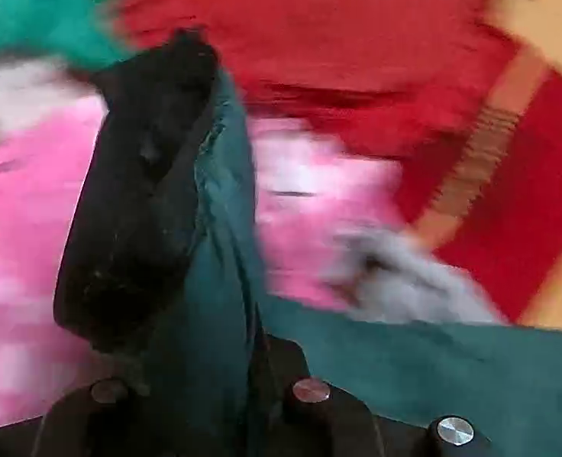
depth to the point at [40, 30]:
18.4 cm
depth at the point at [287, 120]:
29.6 cm
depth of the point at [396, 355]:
23.7 cm
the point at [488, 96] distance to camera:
38.8 cm
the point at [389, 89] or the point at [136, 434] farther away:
the point at [389, 89]
